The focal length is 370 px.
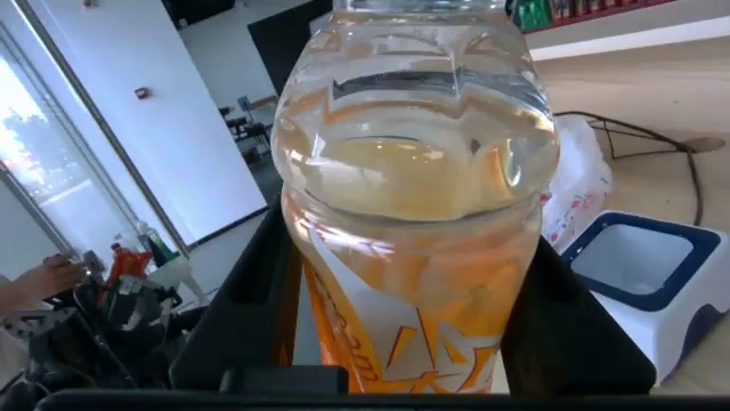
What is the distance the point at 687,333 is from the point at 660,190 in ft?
0.852

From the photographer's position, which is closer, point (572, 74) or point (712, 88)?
point (712, 88)

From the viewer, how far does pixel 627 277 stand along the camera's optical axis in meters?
0.291

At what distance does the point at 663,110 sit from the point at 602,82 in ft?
0.358

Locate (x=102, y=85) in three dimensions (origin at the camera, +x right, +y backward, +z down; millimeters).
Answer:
(-2155, -3114, -1002)

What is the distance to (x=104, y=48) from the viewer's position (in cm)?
306.0

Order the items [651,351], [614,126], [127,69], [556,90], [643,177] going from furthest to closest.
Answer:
[127,69], [556,90], [614,126], [643,177], [651,351]

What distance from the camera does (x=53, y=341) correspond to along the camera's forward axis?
1.622 ft

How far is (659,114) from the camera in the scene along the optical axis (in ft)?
1.926

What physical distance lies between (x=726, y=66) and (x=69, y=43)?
3900mm

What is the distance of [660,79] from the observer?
561 mm

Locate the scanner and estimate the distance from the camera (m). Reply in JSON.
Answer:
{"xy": [645, 263], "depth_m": 0.295}

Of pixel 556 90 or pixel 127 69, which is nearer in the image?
pixel 556 90

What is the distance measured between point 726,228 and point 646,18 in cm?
30.1

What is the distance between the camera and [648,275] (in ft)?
0.937

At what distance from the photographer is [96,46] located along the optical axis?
9.972ft

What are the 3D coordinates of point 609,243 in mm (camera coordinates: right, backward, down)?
(218, -326, 34)

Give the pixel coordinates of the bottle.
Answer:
(416, 217)

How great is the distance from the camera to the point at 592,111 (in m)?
0.695
